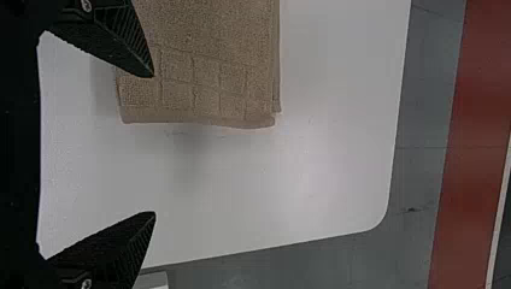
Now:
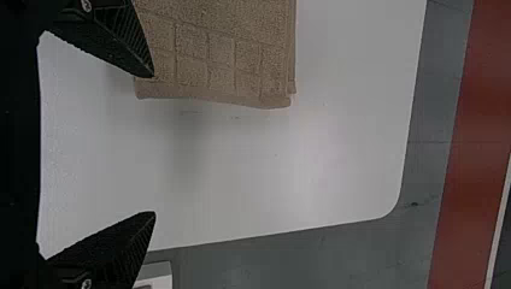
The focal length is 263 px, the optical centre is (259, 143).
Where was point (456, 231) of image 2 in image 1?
[454, 236]
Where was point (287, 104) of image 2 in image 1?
[272, 123]
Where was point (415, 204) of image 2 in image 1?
[412, 209]
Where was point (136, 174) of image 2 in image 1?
[124, 196]
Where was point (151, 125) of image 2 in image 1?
[138, 148]
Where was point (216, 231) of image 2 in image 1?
[204, 250]
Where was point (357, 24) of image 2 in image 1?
[340, 44]
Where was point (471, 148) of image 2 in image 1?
[467, 153]
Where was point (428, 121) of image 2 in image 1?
[423, 126]
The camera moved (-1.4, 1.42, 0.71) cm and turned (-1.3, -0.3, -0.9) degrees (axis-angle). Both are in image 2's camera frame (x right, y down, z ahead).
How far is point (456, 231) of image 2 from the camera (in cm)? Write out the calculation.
Match in image 1: (454, 236)
Lens distortion: small
Corrected for the turn = (454, 236) rotated by (1.3, 0.3, 0.9) degrees = (453, 233)
Parallax in x = 453 - 456 = -3 px, too small to triangulate
Depth ≈ 199.2 cm
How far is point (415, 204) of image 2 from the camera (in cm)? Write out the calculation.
Match in image 1: (412, 209)
Lens distortion: small
Corrected for the turn = (412, 209) rotated by (1.3, 0.3, 0.9) degrees = (412, 205)
Parallax in x = 412 - 415 = -3 px, too small to triangulate
Depth ≈ 172.0 cm
